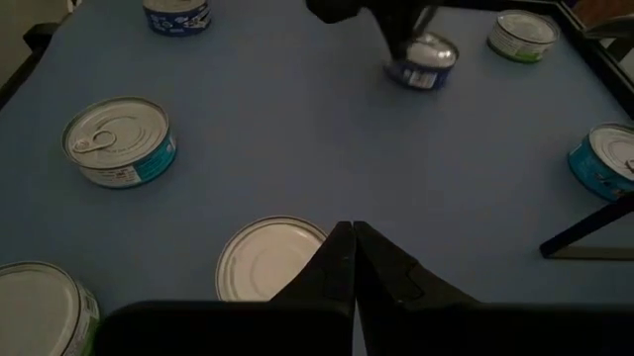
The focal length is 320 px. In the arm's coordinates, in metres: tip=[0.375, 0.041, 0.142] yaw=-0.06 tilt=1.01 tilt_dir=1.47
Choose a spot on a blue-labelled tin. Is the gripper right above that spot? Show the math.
Blue-labelled tin: at (179, 18)
Going straight down, the gripper lands at: (321, 333)
Gap right in the image ≈ -0.181 m
Gap up in the image ≈ 0.356 m
Image right, in the arm's axes = (cos(yaw), sin(yaw)) = (cos(-0.06), sin(-0.06)) = (0.998, -0.060)
Image up, in the arm's axes = (-sin(yaw), cos(yaw)) = (0.060, 0.998)
Move = gap right × image right + gap up × image up = -0.181 × (0.998, -0.060) + 0.356 × (0.060, 0.998) = (-0.159, 0.366) m
Target = tip + move = (0.375, 0.041) + (-0.159, 0.366) = (0.216, 0.407) m
Length of the move = √((-0.159)² + 0.366²) = 0.399 m
Lined up (within 0.02 m)? 0.399 ≥ 0.02, so no
